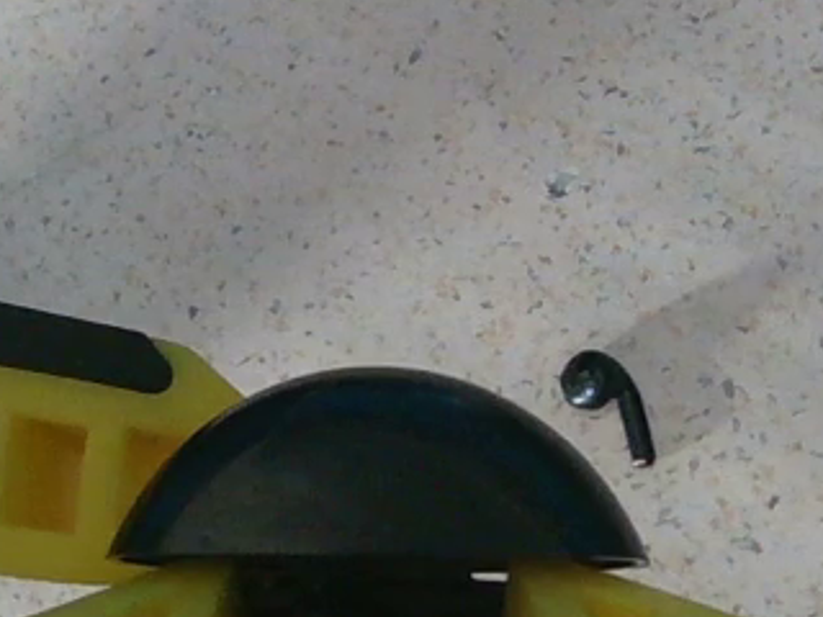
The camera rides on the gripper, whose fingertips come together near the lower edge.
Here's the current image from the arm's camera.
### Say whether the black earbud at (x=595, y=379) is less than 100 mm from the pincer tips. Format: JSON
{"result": false}

